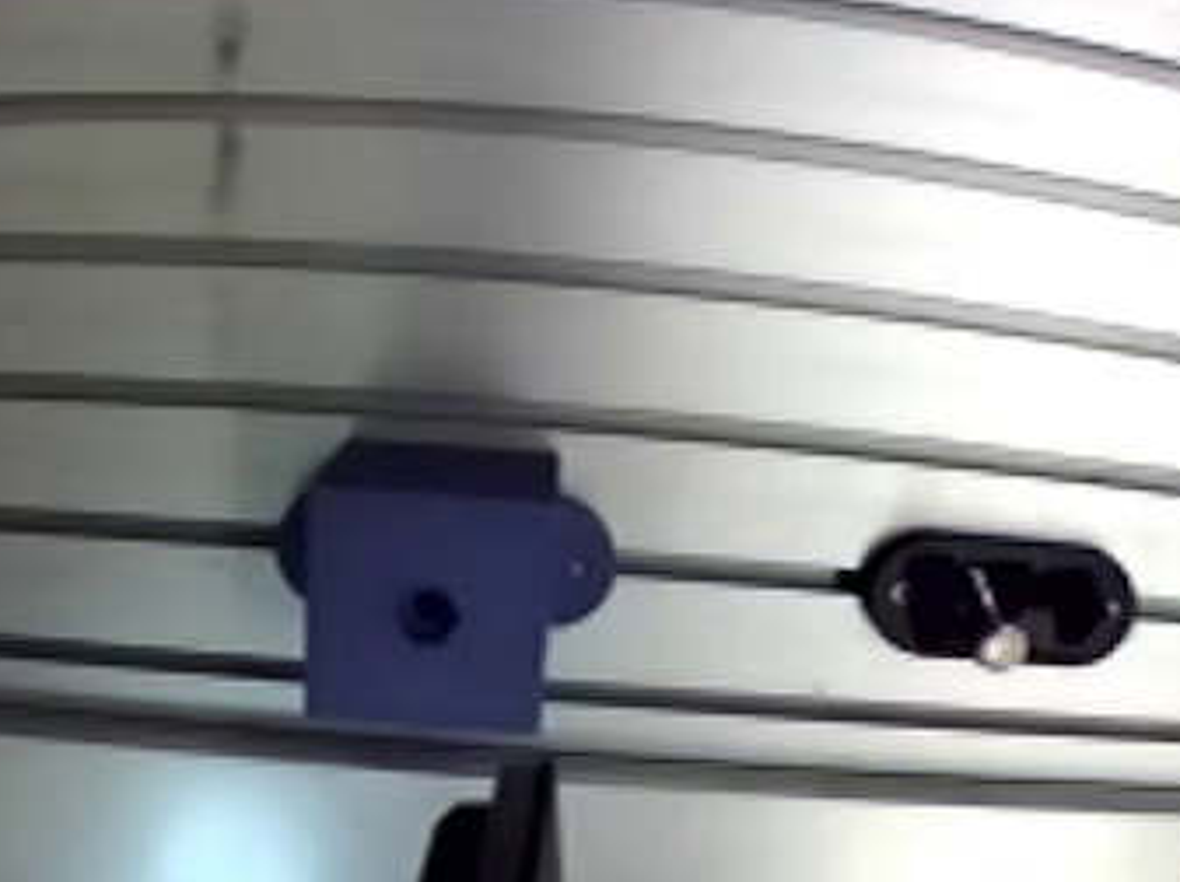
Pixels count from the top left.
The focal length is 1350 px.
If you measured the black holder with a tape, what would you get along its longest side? 0.111 meters.
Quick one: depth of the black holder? 0.458 meters.
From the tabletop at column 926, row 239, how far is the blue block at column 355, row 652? 0.235 meters.
